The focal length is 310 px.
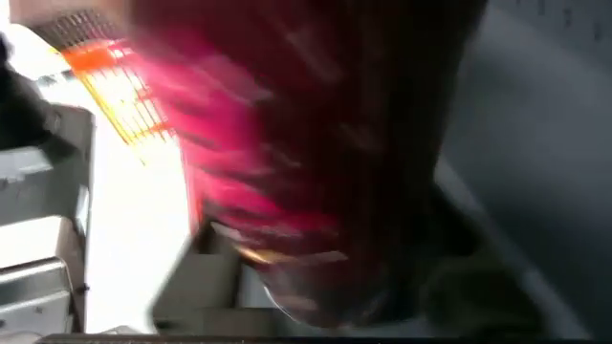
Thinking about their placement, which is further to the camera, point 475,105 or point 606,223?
point 475,105

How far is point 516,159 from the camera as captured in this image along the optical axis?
0.635ft

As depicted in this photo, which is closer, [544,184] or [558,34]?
[544,184]

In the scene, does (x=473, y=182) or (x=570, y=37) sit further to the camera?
(x=570, y=37)

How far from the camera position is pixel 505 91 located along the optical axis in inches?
9.10

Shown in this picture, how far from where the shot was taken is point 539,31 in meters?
0.26

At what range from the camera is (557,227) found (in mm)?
166

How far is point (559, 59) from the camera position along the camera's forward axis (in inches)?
9.59

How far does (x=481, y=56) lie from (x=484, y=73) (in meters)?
0.02

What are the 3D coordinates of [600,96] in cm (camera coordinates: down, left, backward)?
(-5.4, -21.0, -22.0)

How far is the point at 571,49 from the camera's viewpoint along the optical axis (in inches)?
9.31

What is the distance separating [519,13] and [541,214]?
0.649 feet

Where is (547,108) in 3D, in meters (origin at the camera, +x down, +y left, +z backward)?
(-0.044, -0.170, -0.217)

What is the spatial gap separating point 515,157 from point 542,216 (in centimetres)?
4.2

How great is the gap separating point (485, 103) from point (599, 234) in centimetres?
10.6

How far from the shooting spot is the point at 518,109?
0.22 metres

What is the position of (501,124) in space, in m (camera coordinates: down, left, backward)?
(-0.032, -0.134, -0.211)

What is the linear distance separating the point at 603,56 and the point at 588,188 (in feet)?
0.36

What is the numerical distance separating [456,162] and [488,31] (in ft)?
0.55

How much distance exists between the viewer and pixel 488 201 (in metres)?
0.18

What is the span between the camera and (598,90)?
0.22m
